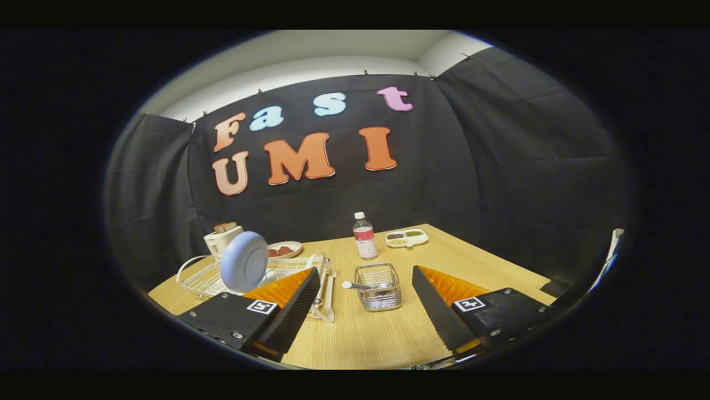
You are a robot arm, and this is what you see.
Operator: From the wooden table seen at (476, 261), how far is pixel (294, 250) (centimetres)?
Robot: Approx. 66.3 cm
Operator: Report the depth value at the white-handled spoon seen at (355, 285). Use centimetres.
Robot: Approx. 27.3 cm
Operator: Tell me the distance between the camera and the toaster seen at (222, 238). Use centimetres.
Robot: Approx. 58.7 cm
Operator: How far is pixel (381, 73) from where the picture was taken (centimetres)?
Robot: Approx. 79.8 cm
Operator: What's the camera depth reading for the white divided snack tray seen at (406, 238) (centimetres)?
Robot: Approx. 65.5 cm
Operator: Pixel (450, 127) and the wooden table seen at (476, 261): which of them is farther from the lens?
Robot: Pixel (450, 127)
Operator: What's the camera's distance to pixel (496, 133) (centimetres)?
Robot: Approx. 65.7 cm
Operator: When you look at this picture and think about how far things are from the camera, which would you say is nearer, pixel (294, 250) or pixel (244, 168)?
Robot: Pixel (294, 250)
